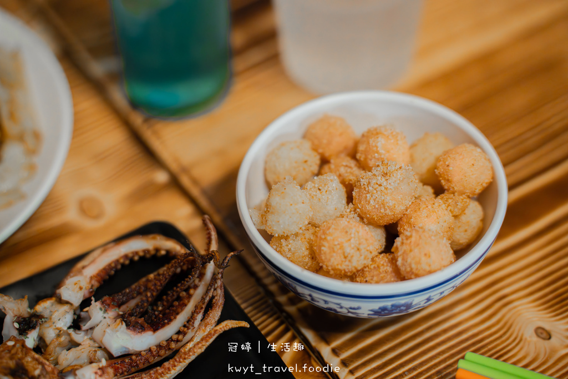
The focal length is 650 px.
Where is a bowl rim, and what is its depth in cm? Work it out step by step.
Position in the image: (375, 288)
Endpoints: (238, 206), (506, 202)
Size in pixels = sqrt((506 - 238)**2 + (206 - 202)**2) = 268 px
Actual size ~ 10.8 cm
Depth = focal length * actual size / size in pixels = 650 * 10.8 / 268 = 26.2 cm
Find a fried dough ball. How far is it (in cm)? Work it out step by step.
Position in the image: (385, 192)
Endpoints: (360, 215), (411, 168)
Size in pixels = sqrt((411 - 360)**2 + (215 - 168)**2) = 69 px
Actual size ~ 2.8 cm
Depth = focal length * actual size / size in pixels = 650 * 2.8 / 69 = 26.4 cm
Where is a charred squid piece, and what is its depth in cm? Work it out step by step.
Position in the image: (162, 328)
Endpoints: (98, 342), (217, 261)
Size in pixels = sqrt((217 - 98)**2 + (342 - 261)**2) = 144 px
Actual size ~ 6.2 cm
Depth = focal length * actual size / size in pixels = 650 * 6.2 / 144 = 28.0 cm
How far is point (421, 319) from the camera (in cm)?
29.7
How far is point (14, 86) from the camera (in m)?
0.372
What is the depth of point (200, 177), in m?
0.373
